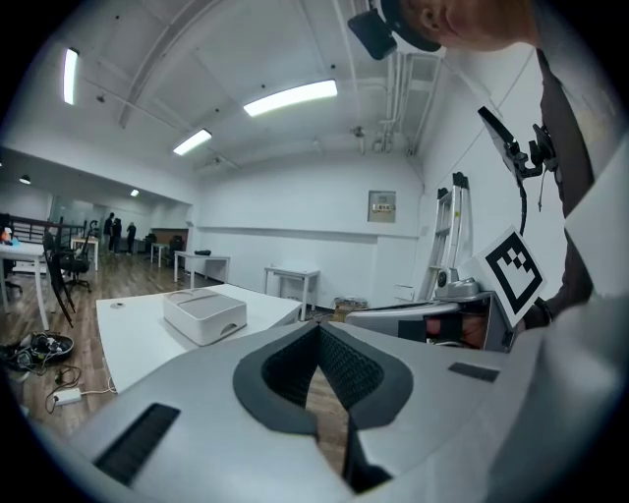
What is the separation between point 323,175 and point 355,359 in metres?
2.95

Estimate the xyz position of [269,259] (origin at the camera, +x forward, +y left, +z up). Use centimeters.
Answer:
(295.8, 95.9, -18.9)

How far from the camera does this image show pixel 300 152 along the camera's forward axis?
9.025 ft

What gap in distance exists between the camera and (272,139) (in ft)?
8.19

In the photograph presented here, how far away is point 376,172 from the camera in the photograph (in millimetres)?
2336

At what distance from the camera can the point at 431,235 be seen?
1745 millimetres

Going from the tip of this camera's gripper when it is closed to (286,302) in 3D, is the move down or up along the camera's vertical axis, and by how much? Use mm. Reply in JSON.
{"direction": "down", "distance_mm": 235}

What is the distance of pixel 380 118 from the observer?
1670 mm

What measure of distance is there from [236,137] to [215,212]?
1970 mm

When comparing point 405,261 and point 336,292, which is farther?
point 336,292

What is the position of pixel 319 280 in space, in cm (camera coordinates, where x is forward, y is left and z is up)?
(263.9, -5.7, -53.8)

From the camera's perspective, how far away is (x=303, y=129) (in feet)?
7.45

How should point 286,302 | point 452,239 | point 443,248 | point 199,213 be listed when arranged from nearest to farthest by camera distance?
point 286,302 < point 452,239 < point 443,248 < point 199,213

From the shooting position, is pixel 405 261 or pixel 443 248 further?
pixel 405 261

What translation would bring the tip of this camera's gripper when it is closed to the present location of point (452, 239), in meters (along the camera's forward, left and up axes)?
(0.872, -1.119, 0.148)

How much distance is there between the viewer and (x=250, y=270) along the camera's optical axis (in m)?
3.10

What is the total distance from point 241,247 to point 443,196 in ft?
12.03

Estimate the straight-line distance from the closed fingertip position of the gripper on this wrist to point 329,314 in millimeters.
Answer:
2556

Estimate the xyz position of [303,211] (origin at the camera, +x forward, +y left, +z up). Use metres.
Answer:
(2.705, 0.251, 0.726)

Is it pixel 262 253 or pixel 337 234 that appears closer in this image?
pixel 337 234

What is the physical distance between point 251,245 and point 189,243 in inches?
94.98

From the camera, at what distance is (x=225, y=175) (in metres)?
3.41

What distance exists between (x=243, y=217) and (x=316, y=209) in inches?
68.49

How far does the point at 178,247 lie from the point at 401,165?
19.323ft

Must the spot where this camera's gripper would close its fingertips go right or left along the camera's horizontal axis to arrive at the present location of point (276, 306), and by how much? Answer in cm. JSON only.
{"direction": "left", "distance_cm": 21.1}

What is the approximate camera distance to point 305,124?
84.72 inches

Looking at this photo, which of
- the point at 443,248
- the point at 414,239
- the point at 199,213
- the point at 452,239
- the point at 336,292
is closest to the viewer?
the point at 452,239
